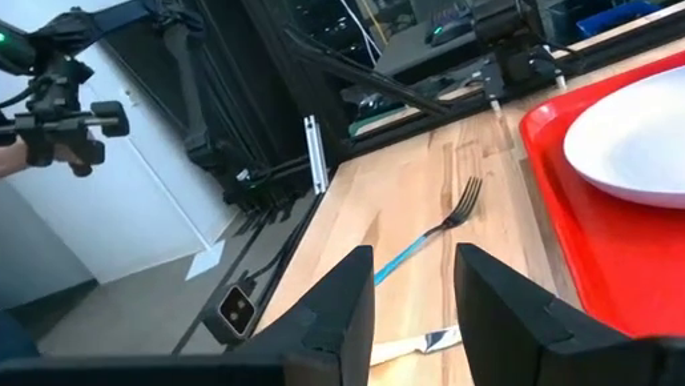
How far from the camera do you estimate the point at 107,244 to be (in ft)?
11.372

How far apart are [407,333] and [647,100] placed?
375 mm

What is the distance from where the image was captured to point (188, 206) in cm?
323.8

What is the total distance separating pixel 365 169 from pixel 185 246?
291.3 centimetres

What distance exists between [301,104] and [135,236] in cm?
302.4

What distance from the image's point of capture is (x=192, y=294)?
280.8 centimetres

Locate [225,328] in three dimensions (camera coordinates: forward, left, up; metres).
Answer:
(0.463, 0.122, -0.142)

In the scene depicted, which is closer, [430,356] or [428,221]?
[430,356]

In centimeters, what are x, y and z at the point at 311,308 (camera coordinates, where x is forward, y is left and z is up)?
(7.2, 0.5, -1.9)

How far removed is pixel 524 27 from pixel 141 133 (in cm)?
288.9

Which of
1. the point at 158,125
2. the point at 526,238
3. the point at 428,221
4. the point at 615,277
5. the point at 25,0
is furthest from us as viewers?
the point at 158,125

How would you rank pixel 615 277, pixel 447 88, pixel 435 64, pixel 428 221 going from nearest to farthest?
pixel 615 277 → pixel 428 221 → pixel 447 88 → pixel 435 64

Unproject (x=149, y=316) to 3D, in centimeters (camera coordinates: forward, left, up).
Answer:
(284.6, 123.2, -78.8)

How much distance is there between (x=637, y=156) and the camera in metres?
0.412

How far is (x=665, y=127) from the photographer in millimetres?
431

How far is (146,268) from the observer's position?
3561 millimetres

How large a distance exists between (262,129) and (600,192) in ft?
9.767

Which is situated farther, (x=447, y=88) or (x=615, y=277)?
(x=447, y=88)

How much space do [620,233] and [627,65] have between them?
0.414 metres

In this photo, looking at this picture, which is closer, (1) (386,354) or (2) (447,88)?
(1) (386,354)

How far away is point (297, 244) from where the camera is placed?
0.628 meters

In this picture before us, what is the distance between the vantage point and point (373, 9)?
3591mm

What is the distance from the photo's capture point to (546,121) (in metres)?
0.569
